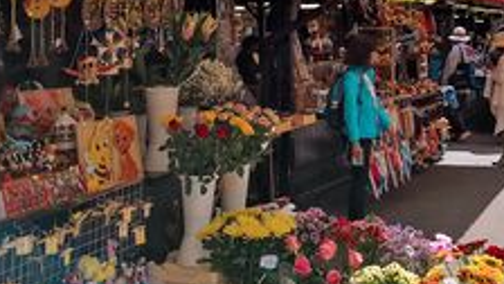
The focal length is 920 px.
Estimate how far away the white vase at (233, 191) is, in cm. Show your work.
Endpoints: (236, 169), (231, 211)
True size ≈ 24.7 cm
Size in pixels = √((236 − 231)² + (211 − 169)²) = 42 px
Depth = focal length × true size ÷ size in pixels = 920 × 24.7 ÷ 42 = 541.0 cm
